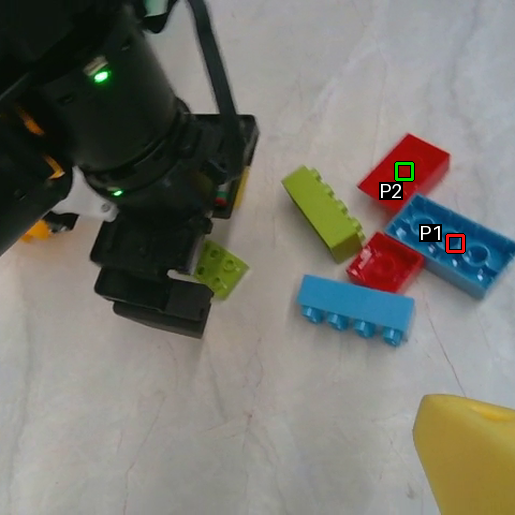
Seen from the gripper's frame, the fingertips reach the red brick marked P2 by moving 129 mm to the right, 6 mm up and 194 mm forward.
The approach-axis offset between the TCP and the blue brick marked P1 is 154 mm.
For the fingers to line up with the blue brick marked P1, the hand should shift 148 mm to the right.
